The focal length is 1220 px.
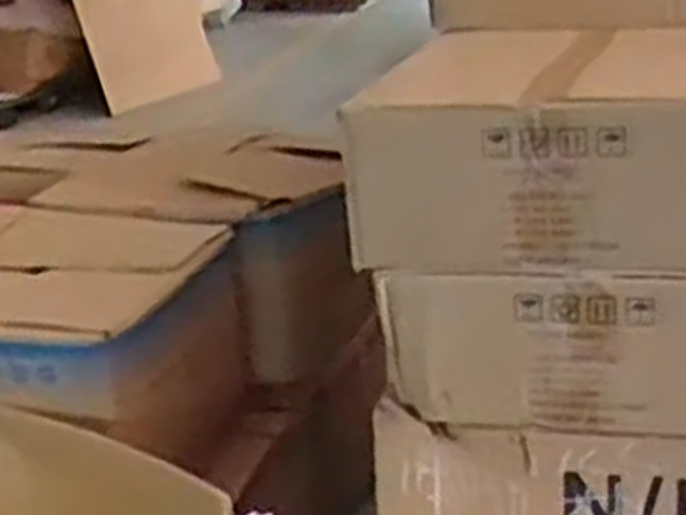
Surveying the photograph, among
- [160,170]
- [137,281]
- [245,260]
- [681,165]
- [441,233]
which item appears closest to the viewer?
[681,165]

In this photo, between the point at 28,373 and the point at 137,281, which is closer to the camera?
the point at 28,373

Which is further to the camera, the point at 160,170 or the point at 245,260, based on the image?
the point at 160,170

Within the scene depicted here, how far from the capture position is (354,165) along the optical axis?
131.2cm

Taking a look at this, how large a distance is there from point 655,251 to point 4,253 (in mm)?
1076

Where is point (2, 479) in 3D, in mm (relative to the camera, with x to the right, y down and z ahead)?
(-457, 301, 1706)

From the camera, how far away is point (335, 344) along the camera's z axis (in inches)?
89.61

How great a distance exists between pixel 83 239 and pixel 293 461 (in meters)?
0.59

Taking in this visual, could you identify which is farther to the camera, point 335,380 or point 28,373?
point 335,380

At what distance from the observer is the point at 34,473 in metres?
1.68

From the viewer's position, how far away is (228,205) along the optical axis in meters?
2.09

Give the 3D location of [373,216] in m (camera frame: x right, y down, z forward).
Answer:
(0.034, -0.044, 1.326)

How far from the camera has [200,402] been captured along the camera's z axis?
6.709 ft

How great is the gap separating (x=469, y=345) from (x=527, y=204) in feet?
0.55

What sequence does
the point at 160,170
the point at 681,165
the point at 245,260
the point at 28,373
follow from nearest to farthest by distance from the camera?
the point at 681,165, the point at 28,373, the point at 245,260, the point at 160,170

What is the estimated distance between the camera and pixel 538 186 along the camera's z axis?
128.1cm

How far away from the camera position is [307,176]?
2367 mm

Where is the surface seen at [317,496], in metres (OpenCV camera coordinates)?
(-0.048, 0.455, 2.322)

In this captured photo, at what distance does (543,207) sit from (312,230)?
3.010 feet

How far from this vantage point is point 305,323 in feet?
7.31

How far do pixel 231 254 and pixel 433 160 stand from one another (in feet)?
2.75

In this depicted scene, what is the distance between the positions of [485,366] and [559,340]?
0.307 feet

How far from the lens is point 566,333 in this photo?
1275 mm
